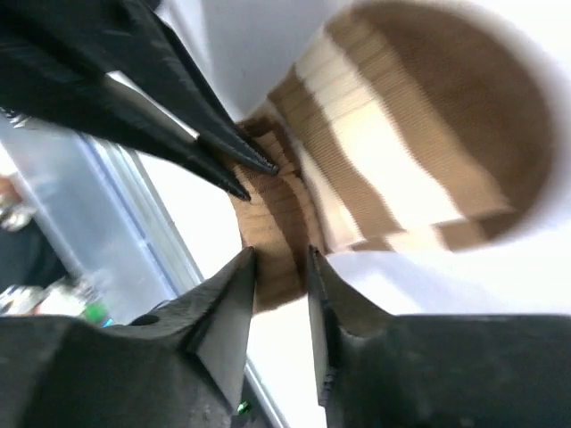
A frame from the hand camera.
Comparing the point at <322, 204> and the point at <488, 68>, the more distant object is the point at <322, 204>.
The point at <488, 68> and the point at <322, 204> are three inches apart.
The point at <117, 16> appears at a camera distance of three inches.
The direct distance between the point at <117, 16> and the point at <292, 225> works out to four inches.
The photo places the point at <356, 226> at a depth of six inches.
